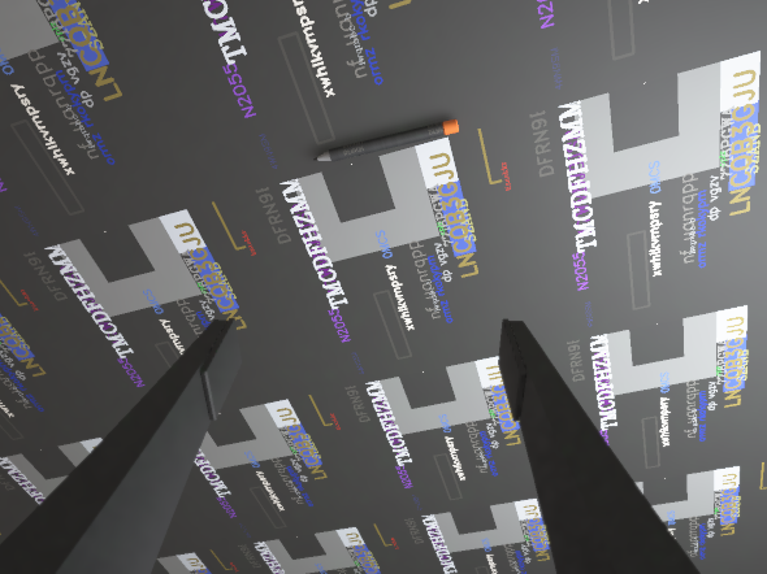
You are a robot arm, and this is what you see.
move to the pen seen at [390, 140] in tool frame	Right 0.3 cm, up 0.9 cm, forward 24.5 cm
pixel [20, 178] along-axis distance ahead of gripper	26.1 cm
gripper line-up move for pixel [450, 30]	Right 4.4 cm, up 8.4 cm
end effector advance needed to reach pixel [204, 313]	26.8 cm
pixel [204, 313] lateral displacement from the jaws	Left 16.9 cm
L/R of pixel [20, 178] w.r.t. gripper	Left
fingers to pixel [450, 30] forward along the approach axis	24.8 cm
